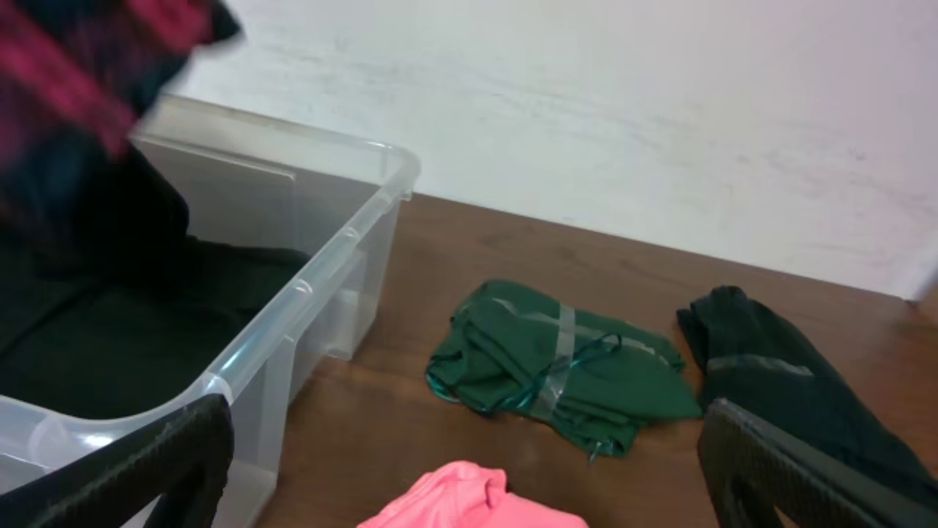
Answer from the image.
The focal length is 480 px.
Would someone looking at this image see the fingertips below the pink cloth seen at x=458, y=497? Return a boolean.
False
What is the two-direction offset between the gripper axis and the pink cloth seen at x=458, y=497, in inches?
0.1 to the left and 5.1 down
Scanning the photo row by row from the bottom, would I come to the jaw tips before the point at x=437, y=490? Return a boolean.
False
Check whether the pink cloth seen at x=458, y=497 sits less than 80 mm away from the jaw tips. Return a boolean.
False
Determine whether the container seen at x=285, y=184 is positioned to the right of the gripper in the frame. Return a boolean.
False
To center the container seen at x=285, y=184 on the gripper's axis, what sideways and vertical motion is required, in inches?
5.5 to the left and 1.0 down
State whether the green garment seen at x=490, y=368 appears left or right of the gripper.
right
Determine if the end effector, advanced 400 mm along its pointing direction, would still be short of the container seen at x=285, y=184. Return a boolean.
False
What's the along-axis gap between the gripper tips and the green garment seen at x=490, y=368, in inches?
7.3
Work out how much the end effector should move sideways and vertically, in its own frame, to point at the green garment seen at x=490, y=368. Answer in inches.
0.6 to the right and 4.8 down
